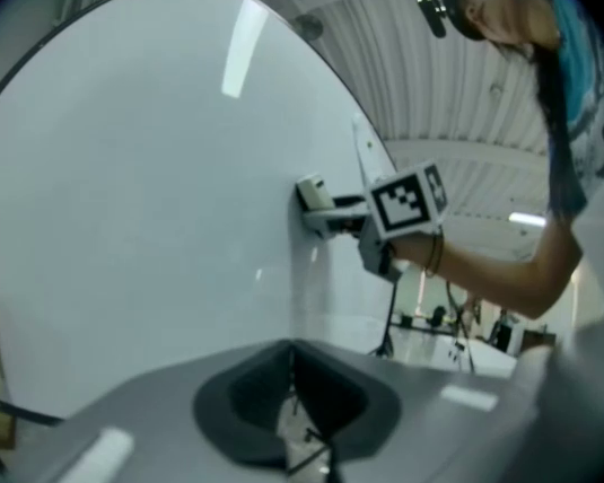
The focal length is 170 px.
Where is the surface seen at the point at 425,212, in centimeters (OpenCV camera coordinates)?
(12.2, -3.0, 15.1)

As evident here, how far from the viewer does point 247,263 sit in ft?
0.75

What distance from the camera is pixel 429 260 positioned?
210mm

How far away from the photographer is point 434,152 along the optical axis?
166.2 centimetres

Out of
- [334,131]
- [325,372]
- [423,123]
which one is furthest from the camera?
[423,123]

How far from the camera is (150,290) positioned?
140 mm

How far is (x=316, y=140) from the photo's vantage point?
0.35 m

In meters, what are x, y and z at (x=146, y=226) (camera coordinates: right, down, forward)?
(-0.164, -0.020, 0.140)

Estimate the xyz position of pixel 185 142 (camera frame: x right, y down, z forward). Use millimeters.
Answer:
(-139, -125, 169)

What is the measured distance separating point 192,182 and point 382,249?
0.837ft

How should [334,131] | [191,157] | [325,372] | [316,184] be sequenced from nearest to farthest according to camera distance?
[325,372] → [191,157] → [316,184] → [334,131]

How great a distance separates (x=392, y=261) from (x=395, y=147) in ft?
7.47

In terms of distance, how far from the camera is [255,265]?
9.35 inches

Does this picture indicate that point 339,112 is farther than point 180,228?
Yes

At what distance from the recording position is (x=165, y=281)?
152 mm

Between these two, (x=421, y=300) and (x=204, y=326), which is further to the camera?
(x=421, y=300)

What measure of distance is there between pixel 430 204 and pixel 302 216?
203 millimetres

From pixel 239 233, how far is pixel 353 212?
0.16m

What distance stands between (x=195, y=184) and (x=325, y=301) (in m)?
0.32

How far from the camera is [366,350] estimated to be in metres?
0.56

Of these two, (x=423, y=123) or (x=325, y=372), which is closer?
(x=325, y=372)

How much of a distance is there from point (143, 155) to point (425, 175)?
0.963 feet

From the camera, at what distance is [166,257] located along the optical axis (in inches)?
6.09
